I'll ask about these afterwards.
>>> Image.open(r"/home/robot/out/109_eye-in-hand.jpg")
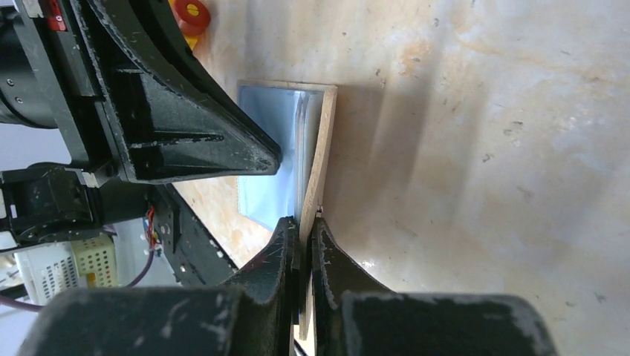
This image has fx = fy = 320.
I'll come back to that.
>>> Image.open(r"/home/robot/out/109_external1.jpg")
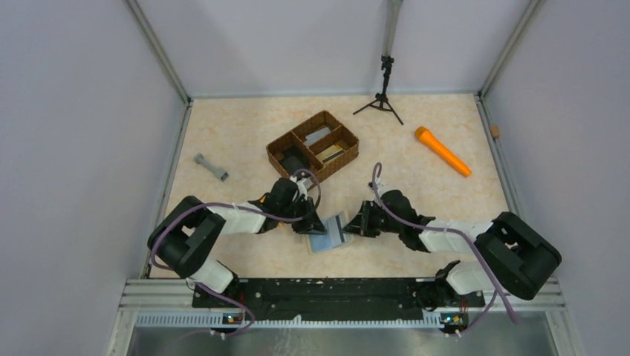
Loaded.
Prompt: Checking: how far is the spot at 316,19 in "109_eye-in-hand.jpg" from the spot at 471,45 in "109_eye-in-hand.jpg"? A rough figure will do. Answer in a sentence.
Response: The spot at 316,19 in "109_eye-in-hand.jpg" and the spot at 471,45 in "109_eye-in-hand.jpg" are 9 centimetres apart.

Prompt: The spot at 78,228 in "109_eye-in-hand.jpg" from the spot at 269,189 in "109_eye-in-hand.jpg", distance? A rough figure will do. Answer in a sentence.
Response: The straight-line distance between the spot at 78,228 in "109_eye-in-hand.jpg" and the spot at 269,189 in "109_eye-in-hand.jpg" is 29 centimetres.

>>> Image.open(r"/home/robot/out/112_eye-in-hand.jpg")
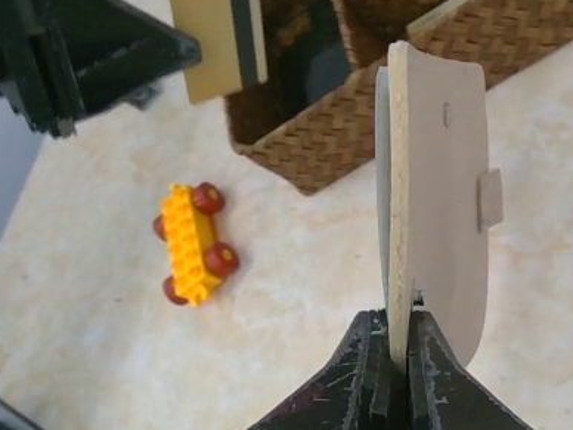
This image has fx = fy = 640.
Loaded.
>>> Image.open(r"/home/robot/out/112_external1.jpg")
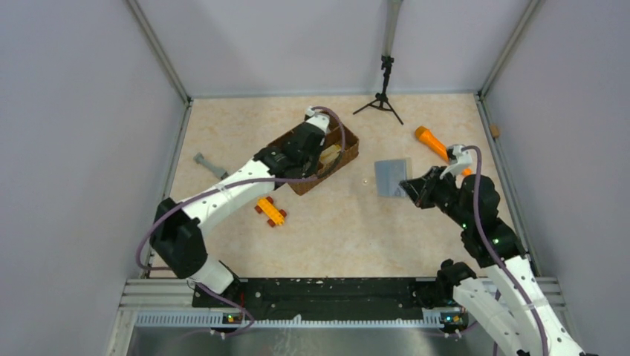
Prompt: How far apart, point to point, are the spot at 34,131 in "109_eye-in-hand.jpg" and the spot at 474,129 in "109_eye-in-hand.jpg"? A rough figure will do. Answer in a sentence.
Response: A straight line from the spot at 34,131 in "109_eye-in-hand.jpg" to the spot at 474,129 in "109_eye-in-hand.jpg" would be 74 centimetres long.

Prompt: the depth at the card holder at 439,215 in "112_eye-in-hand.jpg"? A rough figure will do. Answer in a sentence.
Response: By my estimate, the card holder at 439,215 in "112_eye-in-hand.jpg" is 15 centimetres from the camera.

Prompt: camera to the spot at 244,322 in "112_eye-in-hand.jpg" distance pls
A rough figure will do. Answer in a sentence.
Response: The camera is separated from the spot at 244,322 in "112_eye-in-hand.jpg" by 51 centimetres.

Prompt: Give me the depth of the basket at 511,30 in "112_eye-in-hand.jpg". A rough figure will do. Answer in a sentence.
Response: Measured from the camera, the basket at 511,30 in "112_eye-in-hand.jpg" is 39 centimetres away.

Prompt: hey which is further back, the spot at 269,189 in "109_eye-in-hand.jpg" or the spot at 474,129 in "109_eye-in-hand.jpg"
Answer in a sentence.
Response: As for the spot at 269,189 in "109_eye-in-hand.jpg" and the spot at 474,129 in "109_eye-in-hand.jpg", the farther away is the spot at 269,189 in "109_eye-in-hand.jpg".

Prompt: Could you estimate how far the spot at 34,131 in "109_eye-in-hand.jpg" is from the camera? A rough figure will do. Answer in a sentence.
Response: Relative to the camera, the spot at 34,131 in "109_eye-in-hand.jpg" sits at a depth of 58 centimetres.

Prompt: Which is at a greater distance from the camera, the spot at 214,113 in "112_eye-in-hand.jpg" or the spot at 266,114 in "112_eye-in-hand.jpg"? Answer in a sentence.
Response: Given the spot at 214,113 in "112_eye-in-hand.jpg" and the spot at 266,114 in "112_eye-in-hand.jpg", the farther one from the lens is the spot at 214,113 in "112_eye-in-hand.jpg".

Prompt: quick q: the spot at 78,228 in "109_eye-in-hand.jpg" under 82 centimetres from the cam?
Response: Yes.

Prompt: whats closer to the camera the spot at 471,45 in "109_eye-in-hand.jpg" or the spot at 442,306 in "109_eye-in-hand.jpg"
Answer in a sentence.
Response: Of the spot at 471,45 in "109_eye-in-hand.jpg" and the spot at 442,306 in "109_eye-in-hand.jpg", the shallower in depth is the spot at 442,306 in "109_eye-in-hand.jpg".

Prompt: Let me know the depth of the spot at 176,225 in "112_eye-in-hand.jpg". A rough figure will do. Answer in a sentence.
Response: The camera depth at the spot at 176,225 in "112_eye-in-hand.jpg" is 56 centimetres.

